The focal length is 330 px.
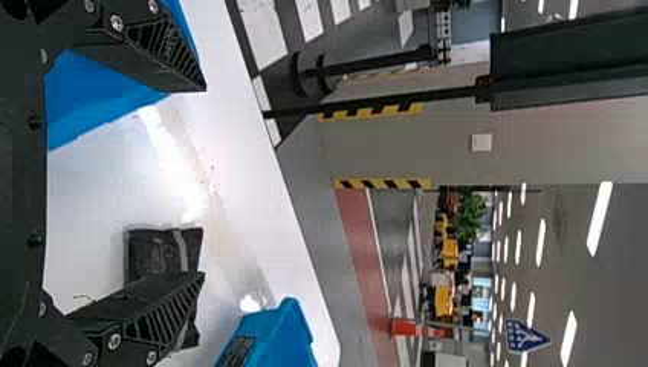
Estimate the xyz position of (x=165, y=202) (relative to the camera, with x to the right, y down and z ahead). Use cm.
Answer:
(-17.2, 2.2, 35.8)

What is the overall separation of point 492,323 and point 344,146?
9.031 m

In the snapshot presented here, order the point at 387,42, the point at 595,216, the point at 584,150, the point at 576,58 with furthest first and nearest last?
the point at 387,42, the point at 595,216, the point at 584,150, the point at 576,58

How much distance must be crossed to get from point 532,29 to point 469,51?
11.458 meters

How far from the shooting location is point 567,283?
520.0 cm

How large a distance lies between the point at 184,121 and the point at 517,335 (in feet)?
17.188

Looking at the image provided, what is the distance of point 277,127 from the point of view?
80.69 inches

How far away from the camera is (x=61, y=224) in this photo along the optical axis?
0.867ft

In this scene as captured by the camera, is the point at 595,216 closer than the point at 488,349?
Yes

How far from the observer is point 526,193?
25.912ft

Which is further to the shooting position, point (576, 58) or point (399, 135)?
point (399, 135)

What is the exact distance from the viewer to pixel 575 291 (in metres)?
4.881

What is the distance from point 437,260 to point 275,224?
10523 mm

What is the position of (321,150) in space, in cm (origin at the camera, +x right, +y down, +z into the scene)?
(-2.2, -25.2, 264.5)

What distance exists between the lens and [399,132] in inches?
94.92

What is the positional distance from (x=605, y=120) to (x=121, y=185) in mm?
2510

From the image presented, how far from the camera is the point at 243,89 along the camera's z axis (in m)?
0.480

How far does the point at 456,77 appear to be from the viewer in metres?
2.445

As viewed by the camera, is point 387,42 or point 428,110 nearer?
point 428,110

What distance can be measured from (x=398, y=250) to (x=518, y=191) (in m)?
4.950

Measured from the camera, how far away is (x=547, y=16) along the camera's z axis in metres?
6.299

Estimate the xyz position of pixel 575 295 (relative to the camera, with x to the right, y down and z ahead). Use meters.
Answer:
(3.734, 1.694, 4.873)

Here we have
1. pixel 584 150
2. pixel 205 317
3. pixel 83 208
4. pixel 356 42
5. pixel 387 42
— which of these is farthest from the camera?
pixel 387 42
